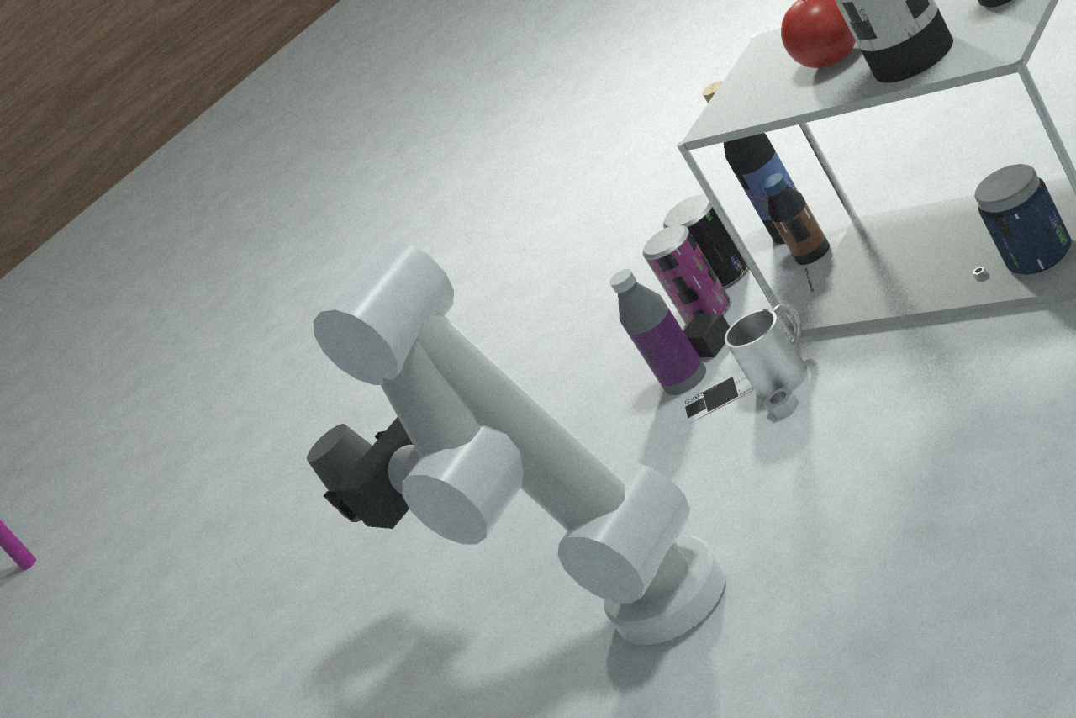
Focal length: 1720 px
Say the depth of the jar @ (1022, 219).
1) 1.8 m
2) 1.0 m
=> 1
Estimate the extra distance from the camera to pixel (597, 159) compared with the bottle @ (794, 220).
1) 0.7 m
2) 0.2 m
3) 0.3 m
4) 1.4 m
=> 1
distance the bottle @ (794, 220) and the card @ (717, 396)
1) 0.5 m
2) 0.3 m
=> 2
